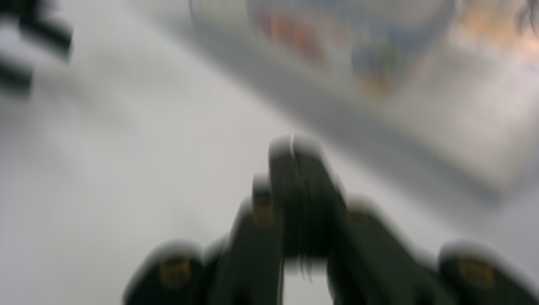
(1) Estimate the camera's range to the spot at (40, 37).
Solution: 242 millimeters.
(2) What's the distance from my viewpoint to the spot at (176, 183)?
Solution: 233 millimeters.
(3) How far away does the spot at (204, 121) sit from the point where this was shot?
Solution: 270 millimeters.
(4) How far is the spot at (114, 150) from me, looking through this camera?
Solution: 252 millimeters.
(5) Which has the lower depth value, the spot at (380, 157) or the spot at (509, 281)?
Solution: The spot at (509, 281).
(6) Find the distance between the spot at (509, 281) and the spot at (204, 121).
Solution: 250 millimeters.
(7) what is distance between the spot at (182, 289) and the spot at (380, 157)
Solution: 225 millimeters.
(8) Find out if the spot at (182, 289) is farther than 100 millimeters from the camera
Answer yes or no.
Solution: No.
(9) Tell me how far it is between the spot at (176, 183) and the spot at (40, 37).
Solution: 178 millimeters.
